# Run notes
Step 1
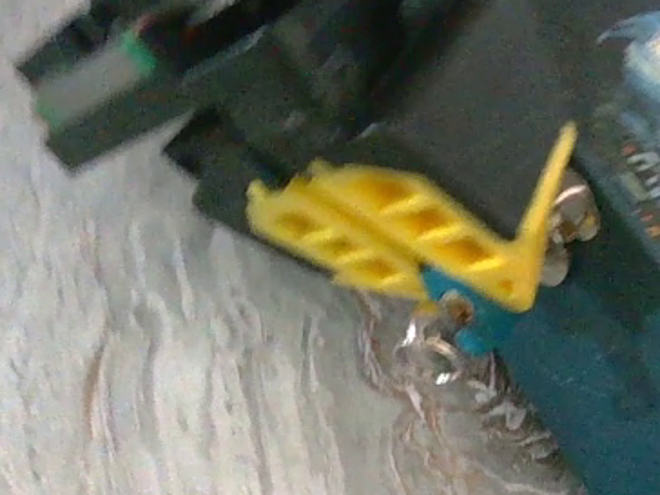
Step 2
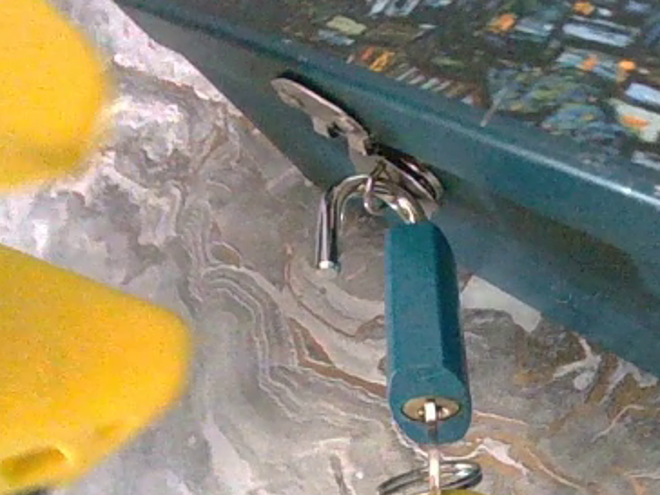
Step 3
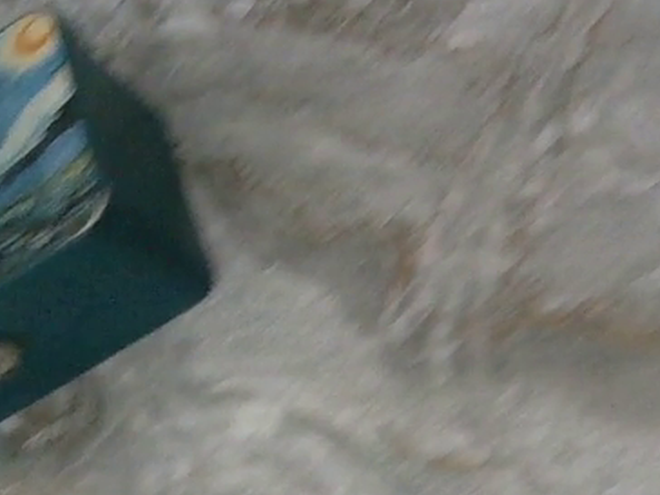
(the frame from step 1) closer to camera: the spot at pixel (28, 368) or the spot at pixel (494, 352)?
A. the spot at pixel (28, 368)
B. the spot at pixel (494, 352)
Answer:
A
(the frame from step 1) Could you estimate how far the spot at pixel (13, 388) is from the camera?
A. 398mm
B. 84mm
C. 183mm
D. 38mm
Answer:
C
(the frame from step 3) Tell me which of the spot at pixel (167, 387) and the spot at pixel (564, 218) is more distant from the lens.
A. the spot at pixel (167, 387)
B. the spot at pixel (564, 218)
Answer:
A
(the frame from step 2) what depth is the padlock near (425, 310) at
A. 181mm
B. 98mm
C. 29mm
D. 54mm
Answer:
B
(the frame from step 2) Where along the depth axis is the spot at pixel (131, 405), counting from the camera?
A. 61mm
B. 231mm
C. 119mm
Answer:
C
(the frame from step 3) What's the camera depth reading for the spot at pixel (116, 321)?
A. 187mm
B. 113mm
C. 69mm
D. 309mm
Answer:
D
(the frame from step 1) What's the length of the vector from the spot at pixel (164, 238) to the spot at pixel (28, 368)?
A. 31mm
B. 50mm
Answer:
B
